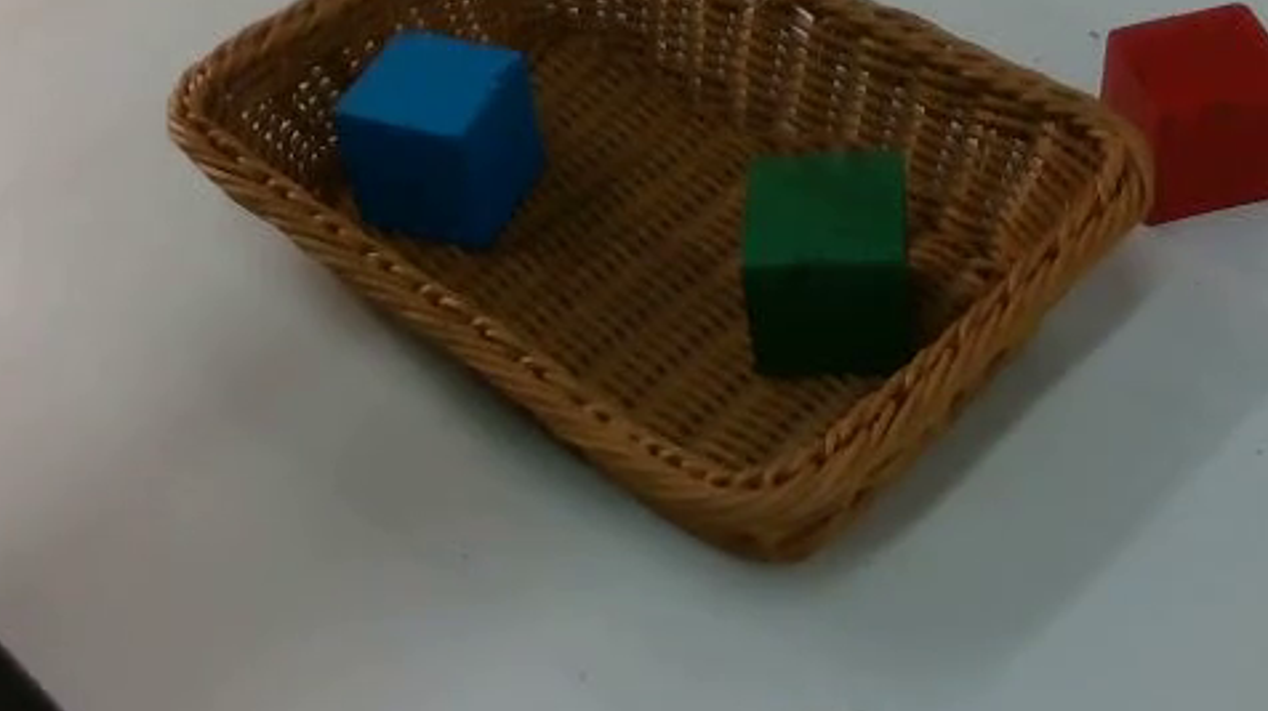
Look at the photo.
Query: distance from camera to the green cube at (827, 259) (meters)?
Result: approx. 0.469 m
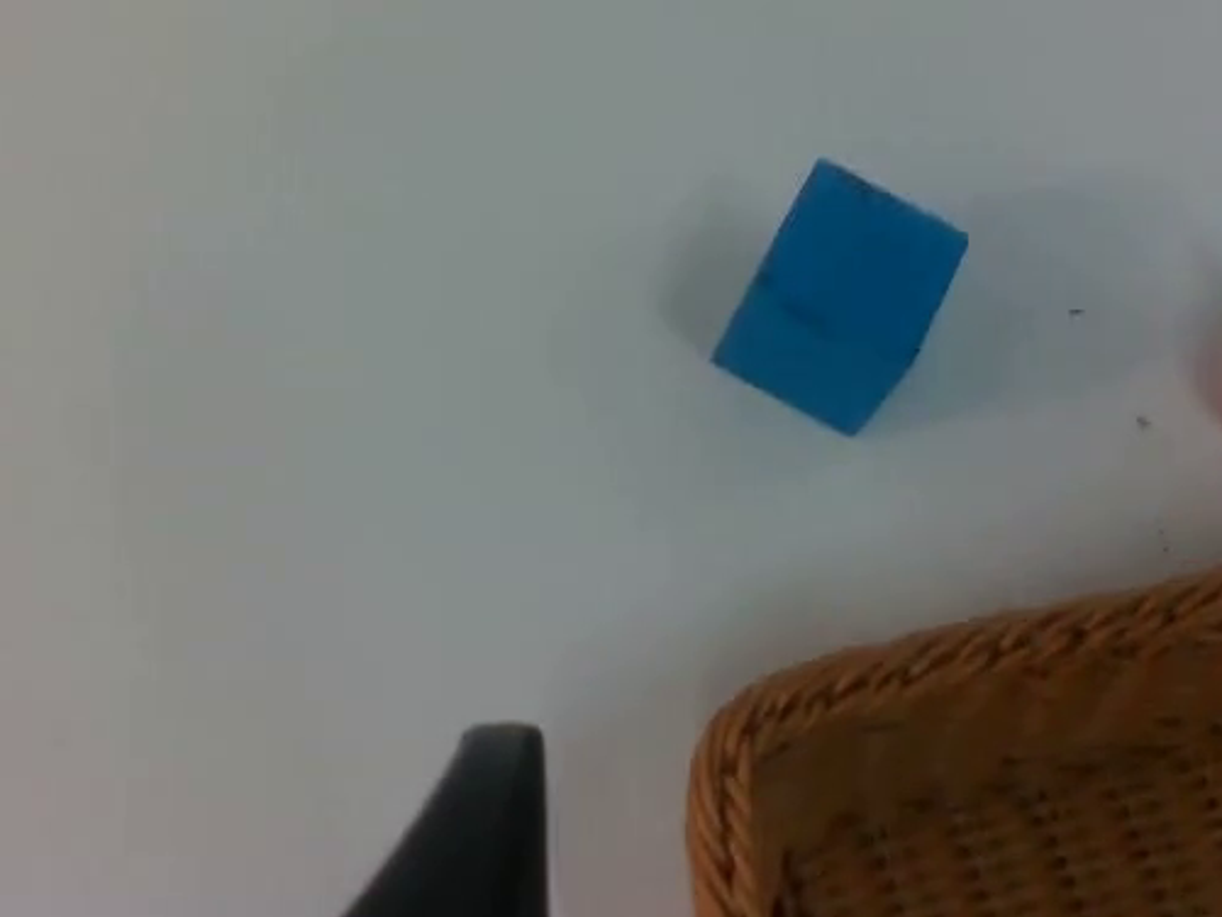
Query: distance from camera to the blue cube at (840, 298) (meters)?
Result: approx. 0.410 m
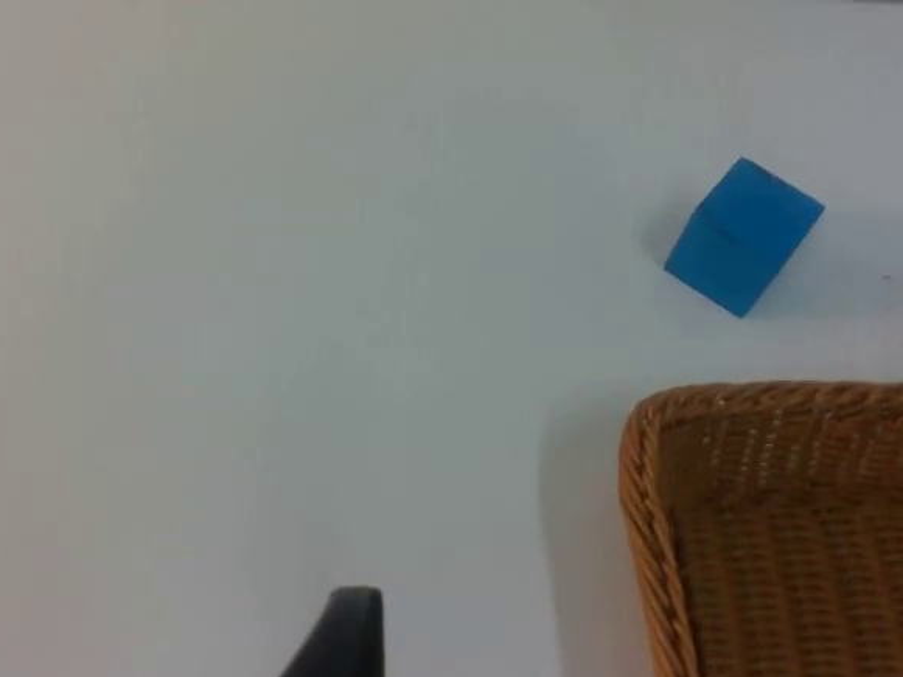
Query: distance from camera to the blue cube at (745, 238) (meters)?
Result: approx. 0.463 m
